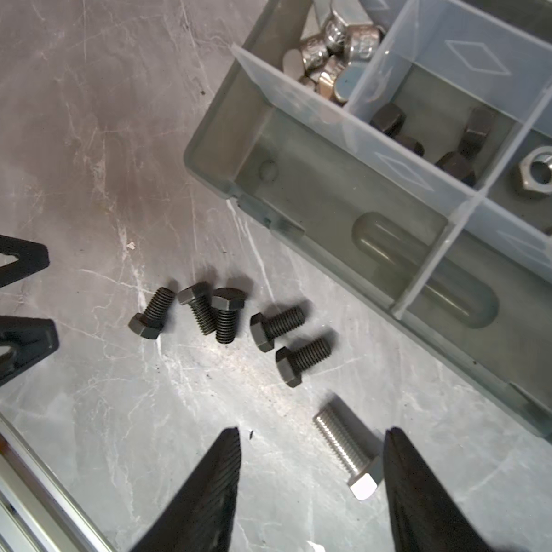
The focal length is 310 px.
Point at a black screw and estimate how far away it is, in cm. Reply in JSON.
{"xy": [194, 296], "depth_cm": 21.1}
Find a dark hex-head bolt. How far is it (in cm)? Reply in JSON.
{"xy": [227, 297], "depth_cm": 20.5}
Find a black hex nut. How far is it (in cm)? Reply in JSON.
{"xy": [387, 119], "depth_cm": 17.9}
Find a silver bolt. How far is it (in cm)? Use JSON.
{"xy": [365, 470], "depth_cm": 17.9}
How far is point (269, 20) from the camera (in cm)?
17.5
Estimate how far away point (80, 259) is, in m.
0.264
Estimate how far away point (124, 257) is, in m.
0.252
